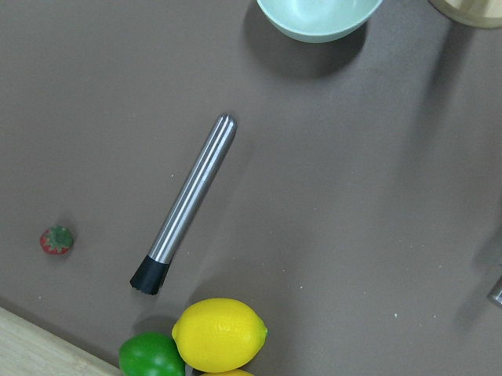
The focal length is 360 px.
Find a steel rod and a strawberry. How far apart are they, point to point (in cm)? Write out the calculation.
Steel rod: at (185, 205), depth: about 38.3 cm
Strawberry: at (56, 240), depth: about 39.6 cm
Offset across the image: about 14.8 cm
Depth offset = 39.6 - 38.3 = 1.3 cm
Total distance = sqrt(offset across the image^2 + depth offset^2) = sqrt(14.8^2 + 1.3^2) = 14.9 cm
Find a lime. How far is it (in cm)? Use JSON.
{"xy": [153, 354], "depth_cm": 35.2}
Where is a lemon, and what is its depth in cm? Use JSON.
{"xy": [220, 335], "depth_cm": 33.1}
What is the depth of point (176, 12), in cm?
42.3
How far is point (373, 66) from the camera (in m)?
0.387
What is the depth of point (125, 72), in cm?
42.6
